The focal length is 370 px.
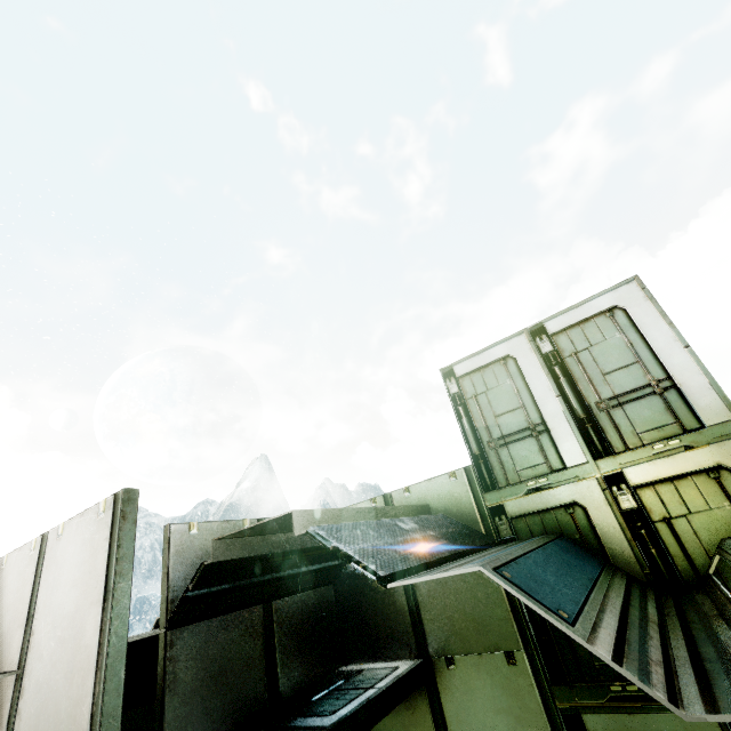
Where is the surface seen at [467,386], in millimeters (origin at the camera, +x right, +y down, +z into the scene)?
(1959, 405, 7004)

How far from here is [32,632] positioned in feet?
12.6

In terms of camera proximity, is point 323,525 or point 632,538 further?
point 632,538

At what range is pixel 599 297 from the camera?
6.07 metres

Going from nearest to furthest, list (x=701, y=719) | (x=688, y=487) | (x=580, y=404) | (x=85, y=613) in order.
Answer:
(x=701, y=719) < (x=85, y=613) < (x=688, y=487) < (x=580, y=404)

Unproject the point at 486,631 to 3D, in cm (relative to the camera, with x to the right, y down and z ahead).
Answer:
(188, 414, 570)

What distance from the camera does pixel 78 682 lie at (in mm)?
3084

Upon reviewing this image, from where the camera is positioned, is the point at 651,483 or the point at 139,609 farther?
the point at 139,609

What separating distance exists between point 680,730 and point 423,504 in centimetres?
402

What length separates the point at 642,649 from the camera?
105 inches

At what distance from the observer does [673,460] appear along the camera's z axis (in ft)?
16.3

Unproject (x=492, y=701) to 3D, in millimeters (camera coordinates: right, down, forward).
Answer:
(1882, 4972, 5402)

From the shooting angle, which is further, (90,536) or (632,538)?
(632,538)

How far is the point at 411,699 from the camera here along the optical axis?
19.8 feet

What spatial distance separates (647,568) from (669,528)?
0.61 metres

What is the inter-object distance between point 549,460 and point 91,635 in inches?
237

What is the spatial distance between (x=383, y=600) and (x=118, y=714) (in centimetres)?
483

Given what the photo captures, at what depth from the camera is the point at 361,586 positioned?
23.4ft

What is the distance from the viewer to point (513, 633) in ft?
18.0

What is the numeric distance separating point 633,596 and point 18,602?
6.93 metres

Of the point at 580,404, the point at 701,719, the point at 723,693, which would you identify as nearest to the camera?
the point at 701,719

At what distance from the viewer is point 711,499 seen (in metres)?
4.68

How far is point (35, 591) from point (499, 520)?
622cm
